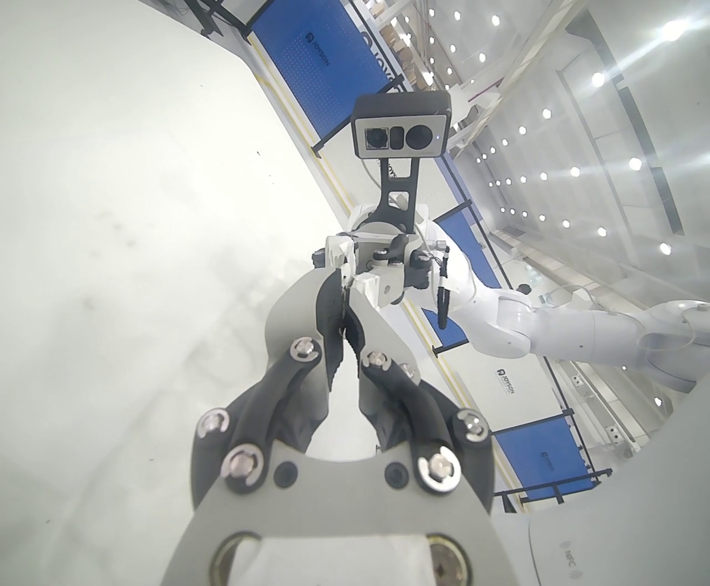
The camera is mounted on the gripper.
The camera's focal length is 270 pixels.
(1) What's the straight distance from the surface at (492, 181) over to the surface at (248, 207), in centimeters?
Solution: 796.0
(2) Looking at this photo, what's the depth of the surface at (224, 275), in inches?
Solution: 11.8
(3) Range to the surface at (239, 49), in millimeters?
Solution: 2563
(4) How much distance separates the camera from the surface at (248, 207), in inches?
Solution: 15.4
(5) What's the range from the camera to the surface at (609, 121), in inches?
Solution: 147.6
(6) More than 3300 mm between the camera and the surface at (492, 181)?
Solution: yes
